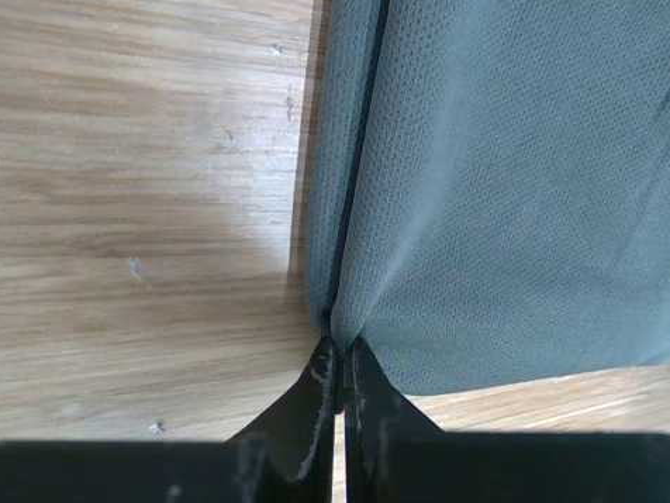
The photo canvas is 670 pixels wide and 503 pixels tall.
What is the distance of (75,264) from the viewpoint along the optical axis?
11.4cm

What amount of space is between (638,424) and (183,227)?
0.237 meters

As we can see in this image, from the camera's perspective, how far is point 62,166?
0.107 m

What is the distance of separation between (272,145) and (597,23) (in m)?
0.092

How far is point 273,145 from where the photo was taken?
124 millimetres

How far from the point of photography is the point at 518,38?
136mm

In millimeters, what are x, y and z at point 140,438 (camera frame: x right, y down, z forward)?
(-48, 46, 135)

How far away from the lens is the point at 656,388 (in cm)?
24.6

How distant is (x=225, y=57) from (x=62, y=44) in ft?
0.095

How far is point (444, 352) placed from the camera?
0.161m

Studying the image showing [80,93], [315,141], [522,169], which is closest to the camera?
[80,93]

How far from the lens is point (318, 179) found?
0.423 feet

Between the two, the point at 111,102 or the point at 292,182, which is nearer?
the point at 111,102

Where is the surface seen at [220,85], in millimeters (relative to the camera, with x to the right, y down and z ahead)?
(-23, -33, 114)

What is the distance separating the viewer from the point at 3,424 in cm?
11.9

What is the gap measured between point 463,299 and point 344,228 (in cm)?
4.4

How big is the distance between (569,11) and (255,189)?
9.0 centimetres

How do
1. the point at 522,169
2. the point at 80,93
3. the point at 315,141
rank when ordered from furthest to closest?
the point at 522,169 > the point at 315,141 > the point at 80,93

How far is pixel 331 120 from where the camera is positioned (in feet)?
0.409

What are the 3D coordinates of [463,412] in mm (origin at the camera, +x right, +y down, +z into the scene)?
(45, 56, 189)

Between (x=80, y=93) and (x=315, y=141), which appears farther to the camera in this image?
(x=315, y=141)
